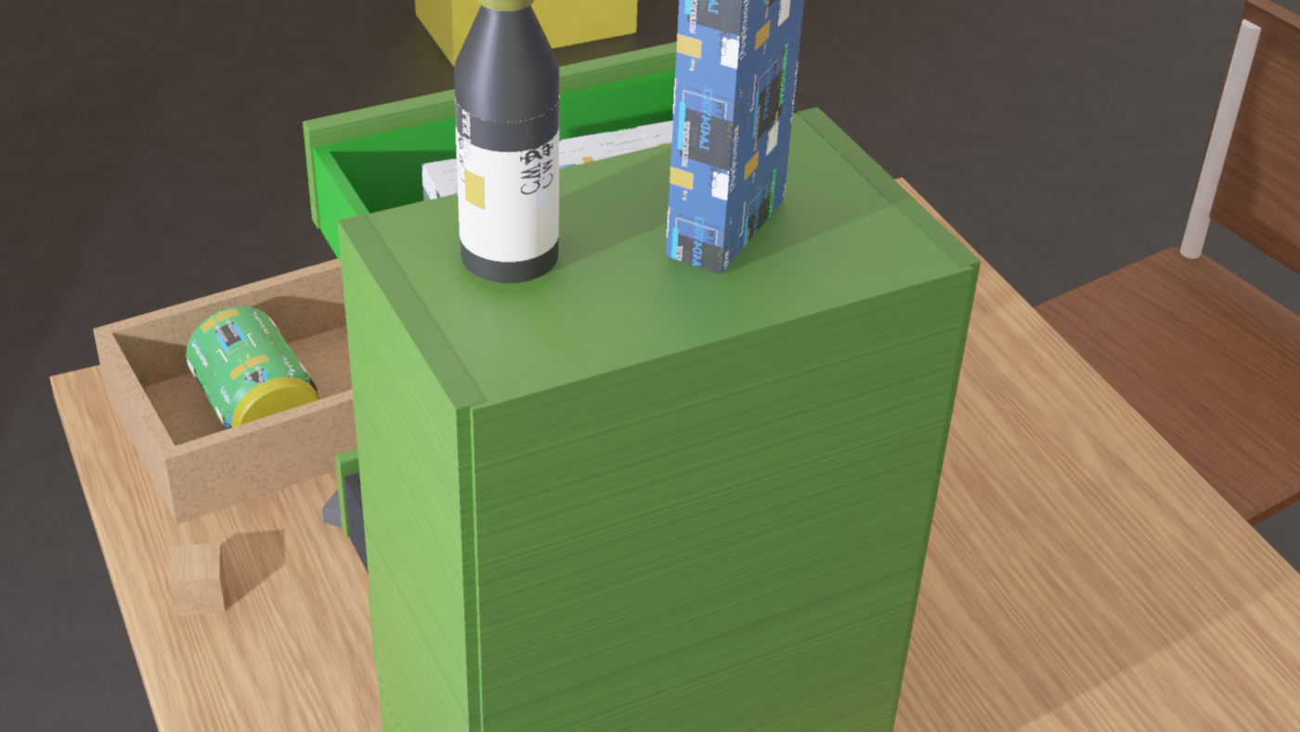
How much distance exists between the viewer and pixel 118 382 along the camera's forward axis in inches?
63.16

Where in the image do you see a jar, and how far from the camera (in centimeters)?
(247, 367), 158.5 centimeters

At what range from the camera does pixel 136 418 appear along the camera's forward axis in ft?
5.163

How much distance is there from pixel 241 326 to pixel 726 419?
737 mm

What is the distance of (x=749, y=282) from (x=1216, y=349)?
59.83 inches

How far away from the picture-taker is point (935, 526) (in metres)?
1.589

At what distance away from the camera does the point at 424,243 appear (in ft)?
3.400

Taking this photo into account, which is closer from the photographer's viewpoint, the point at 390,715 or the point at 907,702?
the point at 390,715

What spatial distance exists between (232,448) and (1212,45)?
300.6 centimetres

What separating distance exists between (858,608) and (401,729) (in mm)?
336

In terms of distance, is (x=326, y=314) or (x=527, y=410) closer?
(x=527, y=410)

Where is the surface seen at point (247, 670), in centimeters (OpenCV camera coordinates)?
(-31.9, 24.1, 143.2)

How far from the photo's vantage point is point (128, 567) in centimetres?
151.5

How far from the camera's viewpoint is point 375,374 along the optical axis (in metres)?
1.065

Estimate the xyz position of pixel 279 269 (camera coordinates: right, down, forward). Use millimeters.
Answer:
(-656, -170, 3206)

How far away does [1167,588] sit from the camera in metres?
1.540

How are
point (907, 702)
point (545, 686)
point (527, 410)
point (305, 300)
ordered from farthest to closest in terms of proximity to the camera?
1. point (305, 300)
2. point (907, 702)
3. point (545, 686)
4. point (527, 410)

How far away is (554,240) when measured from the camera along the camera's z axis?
1.013m
